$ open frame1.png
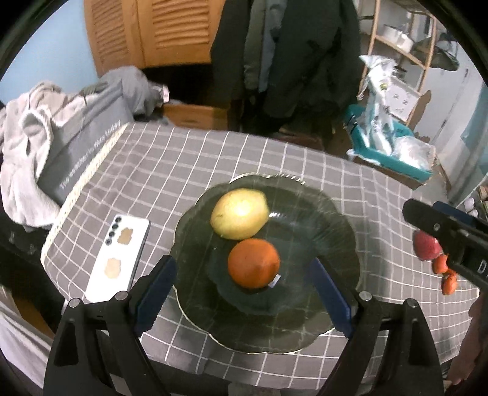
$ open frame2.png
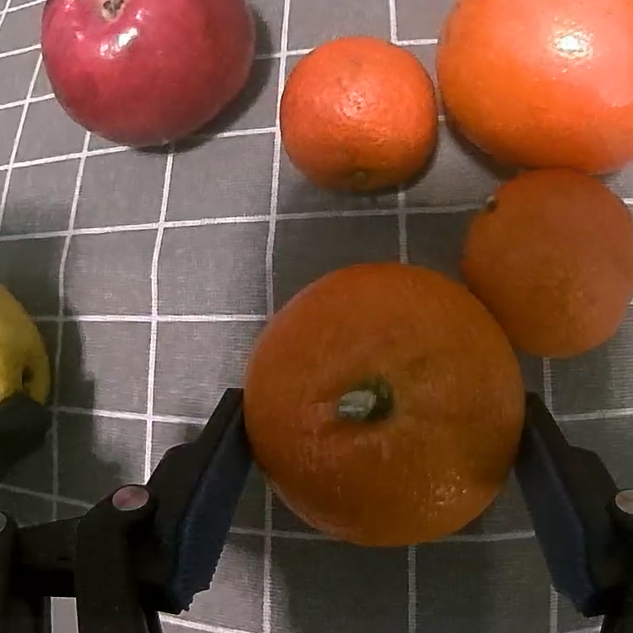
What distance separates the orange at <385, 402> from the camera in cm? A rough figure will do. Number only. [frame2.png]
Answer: 7
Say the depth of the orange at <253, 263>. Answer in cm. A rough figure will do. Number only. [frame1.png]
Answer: 21
